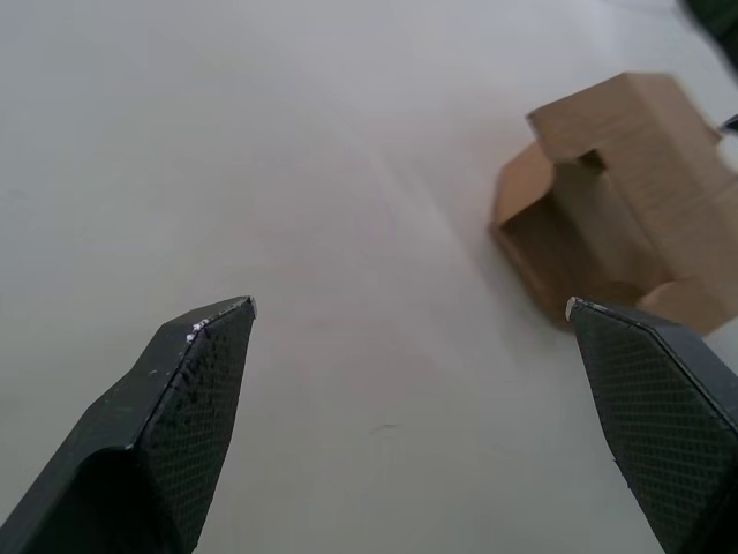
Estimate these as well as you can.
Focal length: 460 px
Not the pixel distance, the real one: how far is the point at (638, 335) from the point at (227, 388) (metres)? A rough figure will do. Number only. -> 0.07
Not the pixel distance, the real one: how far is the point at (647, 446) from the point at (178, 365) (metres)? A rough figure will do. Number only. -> 0.07
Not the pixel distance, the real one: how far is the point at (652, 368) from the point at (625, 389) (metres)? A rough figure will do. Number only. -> 0.01
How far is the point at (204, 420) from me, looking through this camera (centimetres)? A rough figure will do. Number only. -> 7
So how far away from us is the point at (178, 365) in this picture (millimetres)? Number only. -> 64
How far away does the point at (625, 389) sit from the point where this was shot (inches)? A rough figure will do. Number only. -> 3
